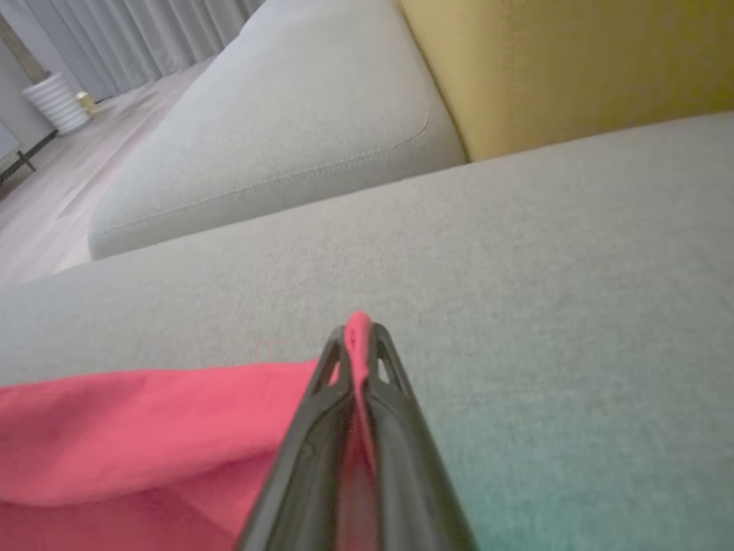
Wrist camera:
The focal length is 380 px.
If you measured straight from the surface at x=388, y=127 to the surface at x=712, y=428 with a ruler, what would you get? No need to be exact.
Around 17 inches.
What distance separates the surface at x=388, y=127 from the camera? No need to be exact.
Around 19 inches.
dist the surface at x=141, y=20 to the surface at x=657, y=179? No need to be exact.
Around 161 inches.
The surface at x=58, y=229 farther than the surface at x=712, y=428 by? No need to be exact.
Around 54 inches.
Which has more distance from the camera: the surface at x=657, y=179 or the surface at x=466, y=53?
The surface at x=466, y=53.
